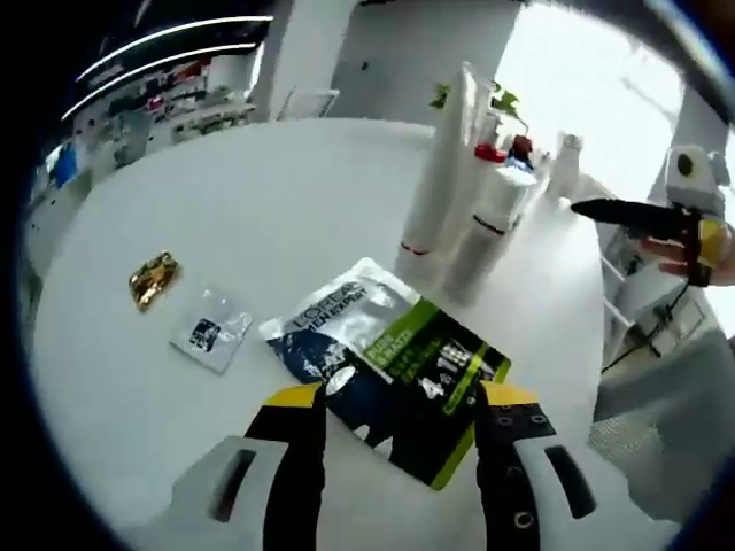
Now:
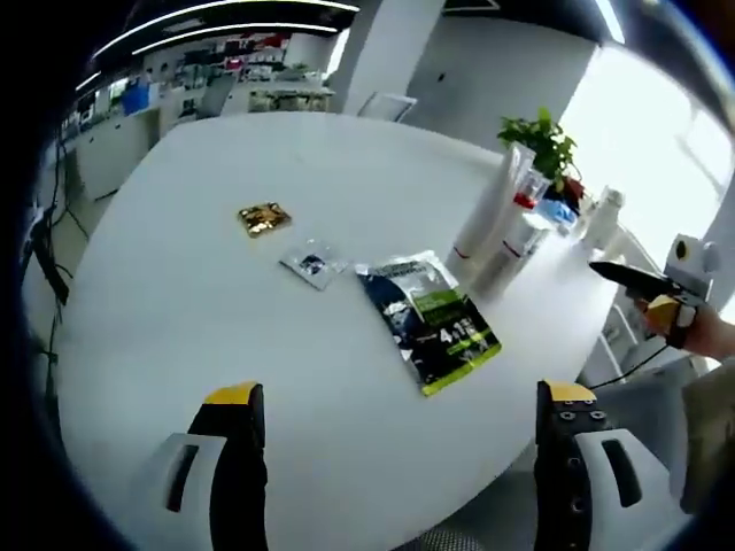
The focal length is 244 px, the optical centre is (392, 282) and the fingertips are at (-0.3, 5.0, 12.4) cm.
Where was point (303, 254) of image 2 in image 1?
[193, 321]
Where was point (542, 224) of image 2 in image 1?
[526, 178]
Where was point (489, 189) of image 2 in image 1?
[439, 149]
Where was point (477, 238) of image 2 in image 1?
[433, 220]
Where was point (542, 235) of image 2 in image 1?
[529, 195]
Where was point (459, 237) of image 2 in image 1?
[408, 227]
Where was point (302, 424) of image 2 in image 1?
out of view
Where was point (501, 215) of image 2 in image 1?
[461, 180]
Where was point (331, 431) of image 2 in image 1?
out of view
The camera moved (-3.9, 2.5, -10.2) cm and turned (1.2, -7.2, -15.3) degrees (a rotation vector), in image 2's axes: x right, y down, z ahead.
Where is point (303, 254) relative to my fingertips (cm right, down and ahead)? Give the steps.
Match in image 1: (193, 321)
Lens distortion: too large to triangulate
Depth ≈ 26.5 cm
Right of the camera ≈ -10.2 cm
Down from the camera ≈ -3.2 cm
From the fingertips = (right, down, depth) − fingertips = (-10.2, -3.2, 26.5) − (-0.3, 5.0, 12.4) = (-9.9, -8.2, 14.1) cm
If I closed now, would that point be between the fingertips? no
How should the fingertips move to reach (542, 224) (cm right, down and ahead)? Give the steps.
Match in image 1: (526, 178)
Lens distortion: too large to triangulate
Depth ≈ 24.0 cm
Right of the camera ≈ 17.5 cm
Down from the camera ≈ -6.8 cm
From the fingertips = (right, down, depth) − fingertips = (17.5, -6.8, 24.0) − (-0.3, 5.0, 12.4) = (17.8, -11.8, 11.6) cm
If I closed now, would that point be between the fingertips? no
